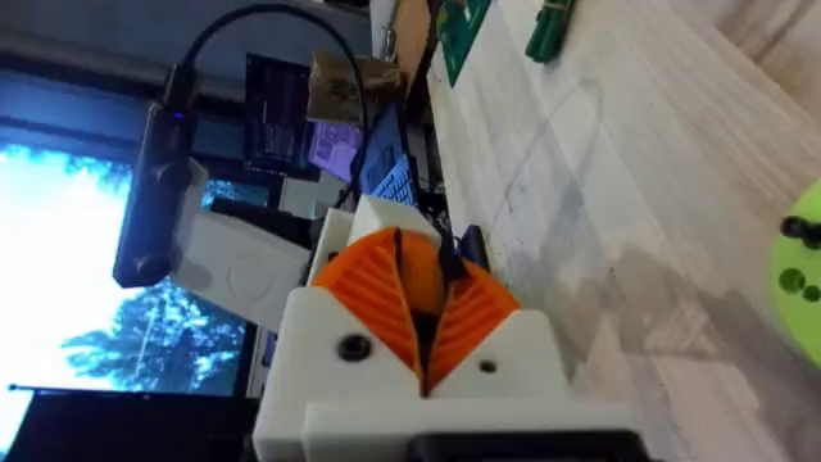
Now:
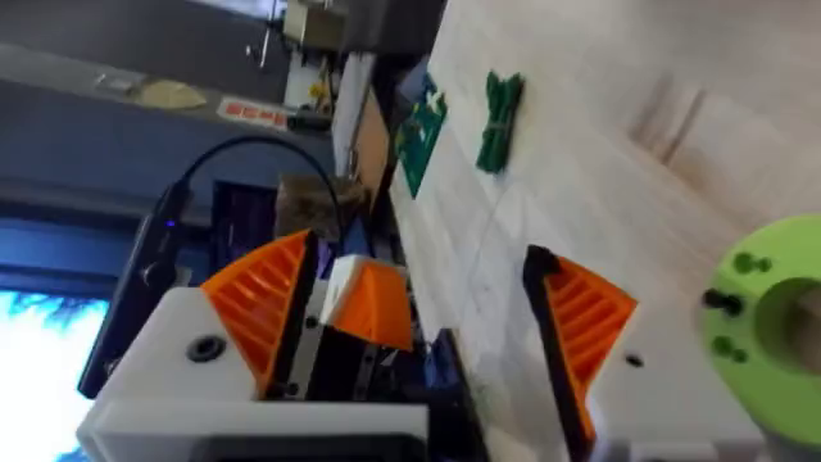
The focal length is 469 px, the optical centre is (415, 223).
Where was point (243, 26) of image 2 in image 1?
out of view
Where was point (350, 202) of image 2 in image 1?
[384, 86]
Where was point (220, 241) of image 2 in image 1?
[254, 119]
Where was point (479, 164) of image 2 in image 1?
[528, 52]
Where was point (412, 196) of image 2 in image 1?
[450, 84]
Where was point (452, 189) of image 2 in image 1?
[495, 78]
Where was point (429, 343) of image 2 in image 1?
[456, 238]
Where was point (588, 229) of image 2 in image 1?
[647, 133]
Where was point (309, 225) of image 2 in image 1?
[342, 107]
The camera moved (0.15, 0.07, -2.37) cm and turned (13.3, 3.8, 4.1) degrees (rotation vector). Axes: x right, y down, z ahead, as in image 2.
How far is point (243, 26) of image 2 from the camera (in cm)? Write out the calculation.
In image 1: out of view, so can't triangulate
Depth ≈ 604.9 cm
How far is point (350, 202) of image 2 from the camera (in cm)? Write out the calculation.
In image 1: (384, 86)
Lens distortion: small
Without the rotation = (384, 86) rotated by (-13.3, -3.8, -4.1) degrees = (349, 202)
Disparity in x = 349 - 350 = -1 px, too small to triangulate
Depth ≈ 152.0 cm
